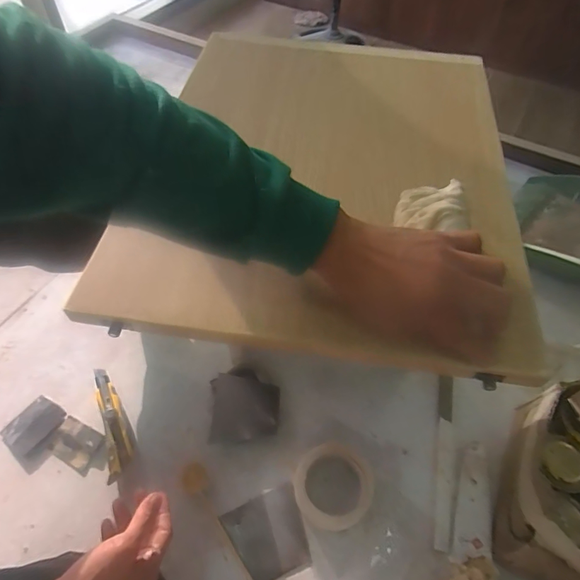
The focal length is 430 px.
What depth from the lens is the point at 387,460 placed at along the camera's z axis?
64.0 centimetres

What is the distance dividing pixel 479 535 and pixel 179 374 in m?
0.493

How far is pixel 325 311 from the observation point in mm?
364

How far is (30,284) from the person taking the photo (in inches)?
31.73

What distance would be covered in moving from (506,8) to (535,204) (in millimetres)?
1634

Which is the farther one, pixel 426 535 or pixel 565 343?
pixel 565 343

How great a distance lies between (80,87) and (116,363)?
1.787 ft

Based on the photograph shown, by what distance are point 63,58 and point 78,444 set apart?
559 millimetres

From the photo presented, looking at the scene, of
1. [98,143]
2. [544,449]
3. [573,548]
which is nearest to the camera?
[98,143]

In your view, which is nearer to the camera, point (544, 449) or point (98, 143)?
point (98, 143)

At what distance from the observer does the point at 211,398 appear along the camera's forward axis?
27.17 inches

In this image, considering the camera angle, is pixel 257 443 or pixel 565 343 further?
pixel 565 343

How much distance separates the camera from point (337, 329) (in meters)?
0.351

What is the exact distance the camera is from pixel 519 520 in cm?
54.5

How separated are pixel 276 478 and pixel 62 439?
0.322 metres

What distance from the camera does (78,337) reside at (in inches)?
29.12

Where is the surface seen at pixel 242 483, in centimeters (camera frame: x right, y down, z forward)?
(-6.7, 27.7, 61.2)

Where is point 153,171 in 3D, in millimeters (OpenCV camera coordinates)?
(-91, -79, 285)

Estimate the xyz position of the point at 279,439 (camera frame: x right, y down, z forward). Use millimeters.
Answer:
(-17, 225, 643)

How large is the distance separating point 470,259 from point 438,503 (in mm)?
445

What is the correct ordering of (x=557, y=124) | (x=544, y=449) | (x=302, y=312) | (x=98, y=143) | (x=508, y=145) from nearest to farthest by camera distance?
(x=98, y=143) < (x=302, y=312) < (x=544, y=449) < (x=508, y=145) < (x=557, y=124)

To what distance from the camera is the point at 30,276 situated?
32.01 inches

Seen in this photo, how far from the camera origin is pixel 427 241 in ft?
1.037
